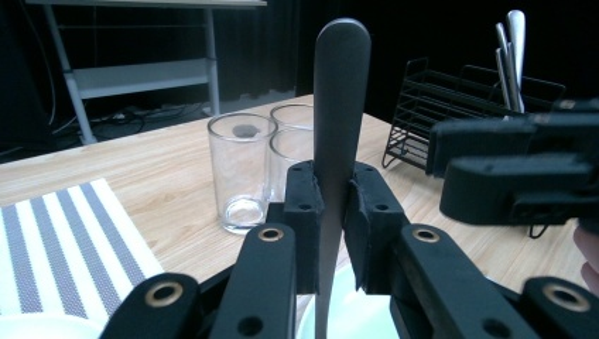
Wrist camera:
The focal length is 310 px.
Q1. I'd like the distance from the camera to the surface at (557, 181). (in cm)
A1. About 9.3 centimetres.

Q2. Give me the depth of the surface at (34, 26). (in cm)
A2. The surface at (34, 26) sits about 142.5 centimetres away.

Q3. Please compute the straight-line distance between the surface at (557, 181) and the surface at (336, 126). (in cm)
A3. 6.9 centimetres

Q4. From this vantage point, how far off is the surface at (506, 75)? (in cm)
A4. Roughly 31.9 centimetres from the viewpoint.

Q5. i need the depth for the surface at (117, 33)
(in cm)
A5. Close to 160.5 centimetres.

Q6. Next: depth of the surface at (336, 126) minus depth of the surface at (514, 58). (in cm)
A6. -23.0 centimetres.

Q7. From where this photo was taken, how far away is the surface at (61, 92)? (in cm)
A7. Close to 159.3 centimetres.

